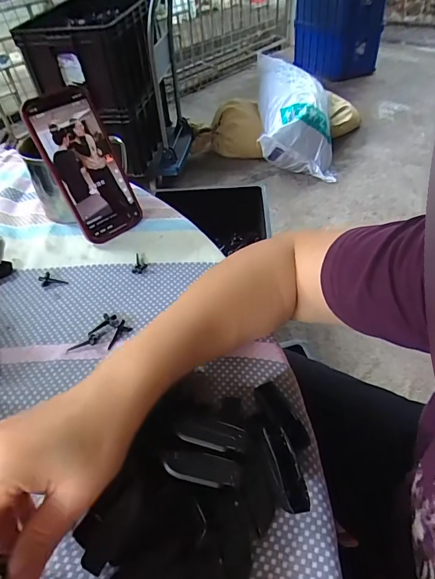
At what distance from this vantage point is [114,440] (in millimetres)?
215

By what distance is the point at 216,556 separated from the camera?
0.800 ft

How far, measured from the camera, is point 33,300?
0.411 meters

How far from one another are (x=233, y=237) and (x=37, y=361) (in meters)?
1.289

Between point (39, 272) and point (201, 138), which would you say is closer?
point (39, 272)

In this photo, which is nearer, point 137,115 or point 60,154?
point 60,154

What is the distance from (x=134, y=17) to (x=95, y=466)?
82.33 inches

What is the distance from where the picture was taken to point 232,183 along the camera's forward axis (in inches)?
86.72

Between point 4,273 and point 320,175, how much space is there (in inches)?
78.12

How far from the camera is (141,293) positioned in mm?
408

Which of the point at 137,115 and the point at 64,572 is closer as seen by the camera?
the point at 64,572

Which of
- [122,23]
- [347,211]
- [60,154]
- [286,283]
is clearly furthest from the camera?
[347,211]

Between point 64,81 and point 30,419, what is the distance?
6.339 ft

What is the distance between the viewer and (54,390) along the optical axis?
331 millimetres

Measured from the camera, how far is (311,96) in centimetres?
209.1

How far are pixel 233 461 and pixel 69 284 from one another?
0.265 meters

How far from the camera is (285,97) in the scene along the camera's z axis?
2.016 metres

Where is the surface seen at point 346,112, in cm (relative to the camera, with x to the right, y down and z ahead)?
(78.8, -107.9, 242.6)

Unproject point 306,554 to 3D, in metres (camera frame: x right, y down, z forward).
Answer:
(0.054, 0.162, 0.243)

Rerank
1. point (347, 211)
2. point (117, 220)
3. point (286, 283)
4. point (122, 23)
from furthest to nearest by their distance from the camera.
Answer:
1. point (347, 211)
2. point (122, 23)
3. point (117, 220)
4. point (286, 283)

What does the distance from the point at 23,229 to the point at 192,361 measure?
341mm

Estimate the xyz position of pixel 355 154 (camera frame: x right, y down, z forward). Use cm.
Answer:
(81.1, -79.6, 234.5)

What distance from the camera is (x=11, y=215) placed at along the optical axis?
1.713ft
